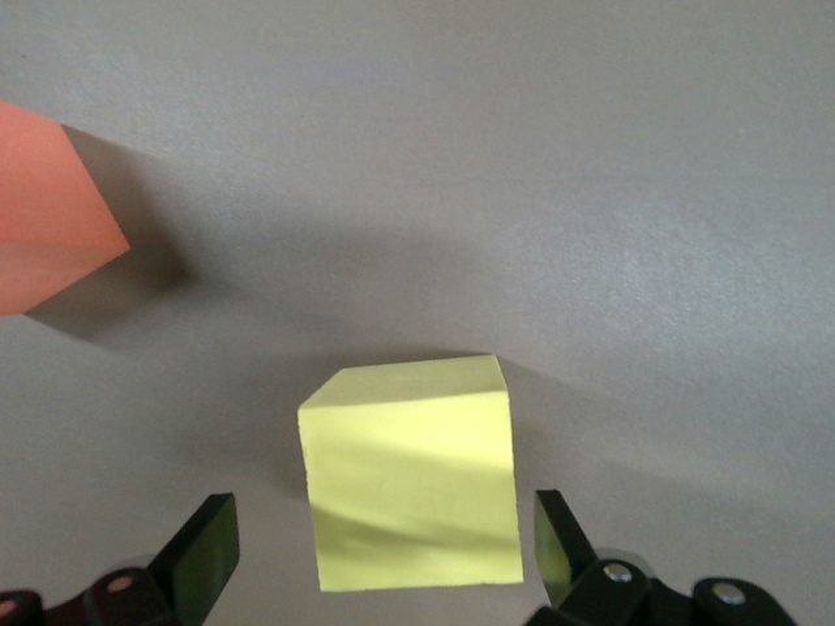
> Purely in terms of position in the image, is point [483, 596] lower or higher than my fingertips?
Lower
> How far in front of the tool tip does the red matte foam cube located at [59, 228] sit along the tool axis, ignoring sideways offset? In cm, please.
2.1 cm
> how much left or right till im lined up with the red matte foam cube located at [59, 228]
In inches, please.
Left 4.5 in
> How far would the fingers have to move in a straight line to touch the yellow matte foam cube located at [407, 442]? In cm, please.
3.1 cm
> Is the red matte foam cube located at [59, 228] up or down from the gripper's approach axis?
Up
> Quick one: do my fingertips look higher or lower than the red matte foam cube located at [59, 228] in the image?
Lower
